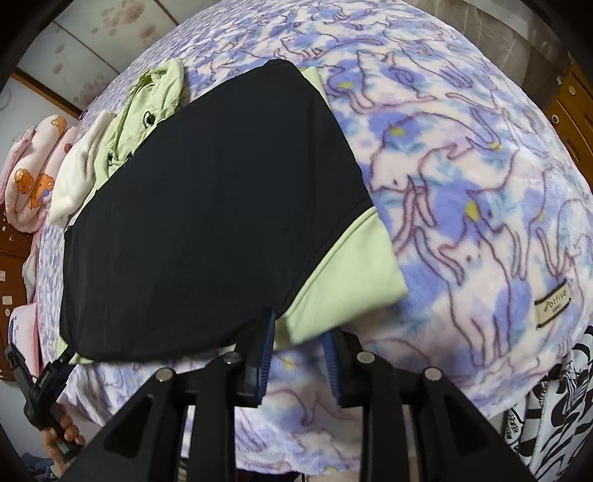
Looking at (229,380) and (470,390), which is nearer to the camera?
(229,380)

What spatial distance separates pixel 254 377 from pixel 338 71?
283 millimetres

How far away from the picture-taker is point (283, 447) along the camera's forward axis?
0.475 feet

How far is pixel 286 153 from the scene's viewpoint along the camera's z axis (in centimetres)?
15.9

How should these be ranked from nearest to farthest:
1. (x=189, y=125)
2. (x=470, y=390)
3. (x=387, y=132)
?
(x=470, y=390)
(x=387, y=132)
(x=189, y=125)

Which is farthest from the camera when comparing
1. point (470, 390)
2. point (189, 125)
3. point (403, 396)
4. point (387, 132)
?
point (189, 125)

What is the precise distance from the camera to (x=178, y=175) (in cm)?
19.3

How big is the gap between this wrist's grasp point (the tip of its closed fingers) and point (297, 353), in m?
0.04

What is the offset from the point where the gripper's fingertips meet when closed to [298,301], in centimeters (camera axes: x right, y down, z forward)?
(0.0, -1.0, 0.4)

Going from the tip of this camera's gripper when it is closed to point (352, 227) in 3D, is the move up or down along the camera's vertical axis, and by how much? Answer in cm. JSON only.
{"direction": "up", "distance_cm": 5.3}

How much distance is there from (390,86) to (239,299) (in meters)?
0.24

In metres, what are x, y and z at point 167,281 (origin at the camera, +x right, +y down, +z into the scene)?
(-0.112, 0.022, 0.174)

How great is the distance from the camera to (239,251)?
0.16 metres

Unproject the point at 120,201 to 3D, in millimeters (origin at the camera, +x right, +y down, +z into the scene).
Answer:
(-233, -72, 227)

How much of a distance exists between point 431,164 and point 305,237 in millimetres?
118

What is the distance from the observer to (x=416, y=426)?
0.05m

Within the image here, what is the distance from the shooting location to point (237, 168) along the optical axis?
0.17m

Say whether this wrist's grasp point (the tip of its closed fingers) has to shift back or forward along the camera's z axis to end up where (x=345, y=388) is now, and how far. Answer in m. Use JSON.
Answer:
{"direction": "back", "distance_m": 0.063}

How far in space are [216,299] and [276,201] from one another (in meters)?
0.08

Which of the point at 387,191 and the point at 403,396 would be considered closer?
the point at 403,396

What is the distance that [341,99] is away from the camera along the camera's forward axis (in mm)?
184

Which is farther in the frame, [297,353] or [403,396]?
[297,353]

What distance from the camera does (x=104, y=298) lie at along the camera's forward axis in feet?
0.67

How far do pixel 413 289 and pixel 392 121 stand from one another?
14.5cm

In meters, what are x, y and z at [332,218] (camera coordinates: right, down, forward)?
(0.021, -0.023, 0.136)

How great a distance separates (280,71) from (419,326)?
268 millimetres

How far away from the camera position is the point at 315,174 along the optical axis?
0.487 ft
